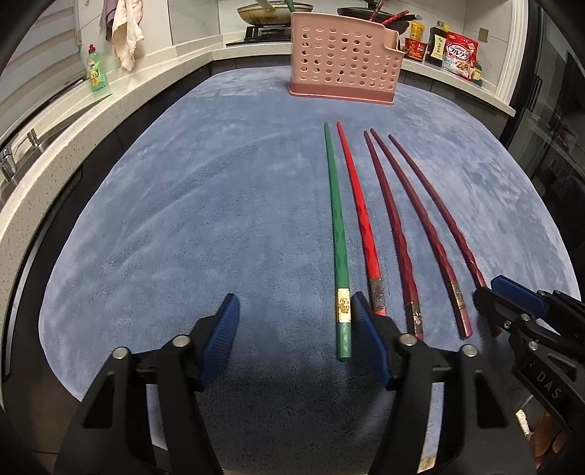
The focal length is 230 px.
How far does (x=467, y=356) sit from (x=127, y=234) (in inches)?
8.65

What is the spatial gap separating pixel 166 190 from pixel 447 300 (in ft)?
0.77

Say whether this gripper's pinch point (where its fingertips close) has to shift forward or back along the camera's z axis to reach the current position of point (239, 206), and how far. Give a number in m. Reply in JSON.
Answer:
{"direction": "forward", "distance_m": 0.029}

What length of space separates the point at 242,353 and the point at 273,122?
24.0 cm

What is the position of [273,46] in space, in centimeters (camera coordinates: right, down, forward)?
(-6.3, -60.5, 51.9)

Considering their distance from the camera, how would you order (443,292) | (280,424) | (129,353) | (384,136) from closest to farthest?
(129,353), (280,424), (443,292), (384,136)

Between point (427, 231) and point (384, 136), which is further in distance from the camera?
point (384, 136)

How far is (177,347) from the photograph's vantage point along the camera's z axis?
0.07m

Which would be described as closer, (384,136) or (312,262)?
(312,262)

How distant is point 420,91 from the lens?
1.415 ft

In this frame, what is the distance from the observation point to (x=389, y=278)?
13.0 cm

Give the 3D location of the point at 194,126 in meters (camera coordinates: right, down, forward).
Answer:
(-0.126, -0.141, 0.242)

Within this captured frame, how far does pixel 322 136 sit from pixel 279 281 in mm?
168

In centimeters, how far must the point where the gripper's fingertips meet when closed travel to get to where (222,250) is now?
5.2

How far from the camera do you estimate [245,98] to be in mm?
297

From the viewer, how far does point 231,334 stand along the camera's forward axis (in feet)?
0.34

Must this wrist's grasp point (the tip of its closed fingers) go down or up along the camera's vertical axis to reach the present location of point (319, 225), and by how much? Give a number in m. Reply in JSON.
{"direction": "up", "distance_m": 0.043}

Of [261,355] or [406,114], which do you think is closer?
[261,355]

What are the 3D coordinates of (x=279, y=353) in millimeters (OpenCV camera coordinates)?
(-7, 59, 104)

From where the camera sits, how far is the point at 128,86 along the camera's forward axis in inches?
16.70

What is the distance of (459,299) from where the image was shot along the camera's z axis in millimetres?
115

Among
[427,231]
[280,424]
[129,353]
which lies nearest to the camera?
[129,353]

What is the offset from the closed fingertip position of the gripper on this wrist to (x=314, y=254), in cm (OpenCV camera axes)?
(1.3, -2.4, 0.8)

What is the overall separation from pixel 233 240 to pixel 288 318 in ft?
0.20

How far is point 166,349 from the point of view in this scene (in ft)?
0.22

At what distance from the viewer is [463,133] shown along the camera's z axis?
0.29m

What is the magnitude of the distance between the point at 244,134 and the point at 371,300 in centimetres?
20.6
